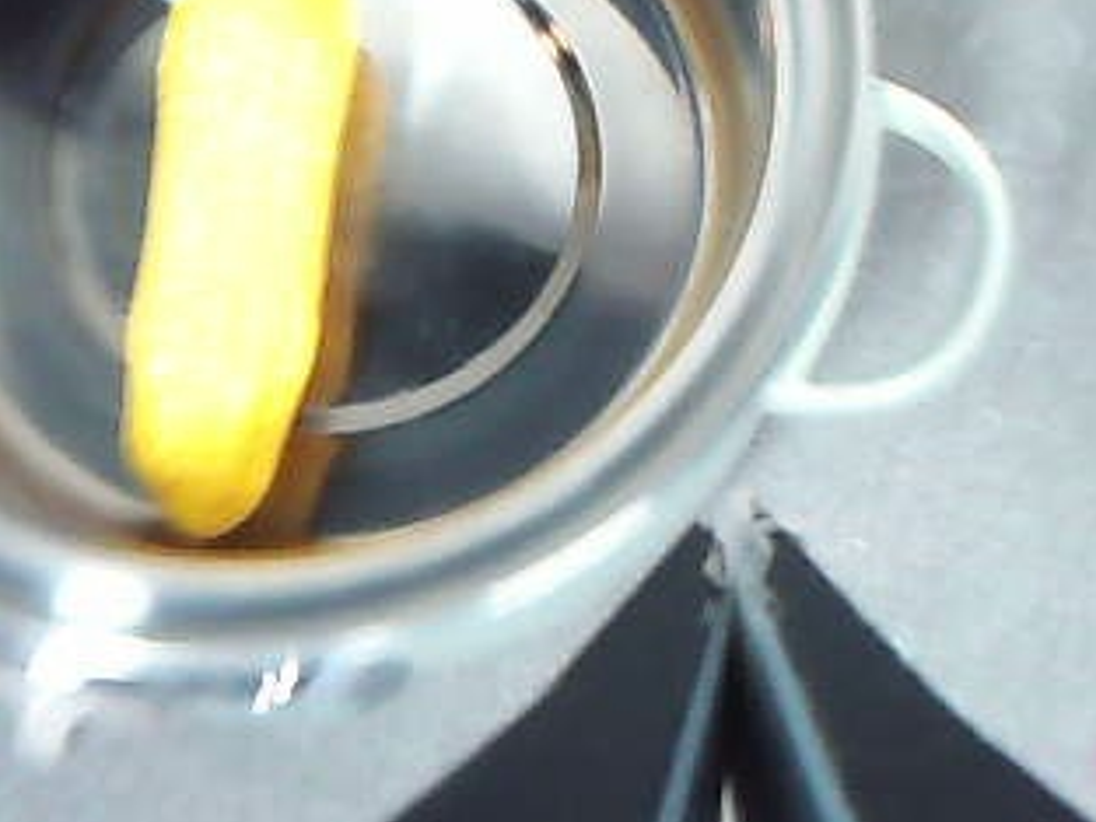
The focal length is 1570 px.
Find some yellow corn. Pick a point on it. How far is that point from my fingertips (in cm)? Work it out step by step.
Where the fingertips would meet: pixel (761, 636), depth ≈ 12.3 cm
Yellow corn: pixel (257, 43), depth ≈ 33.9 cm
Forward = object depth - fingertip depth = 33.9 - 12.3 = 21.6 cm
Right of the fingertips ≈ -10.6 cm
Down from the fingertips ≈ -7.6 cm
Distance = sqrt(forward^2 + right^2 + down^2) = sqrt(21.6^2 + (-10.6)^2 + (-7.6)^2) = 25.2 cm
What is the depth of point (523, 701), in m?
0.412
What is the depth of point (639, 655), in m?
0.102
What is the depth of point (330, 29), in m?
0.350
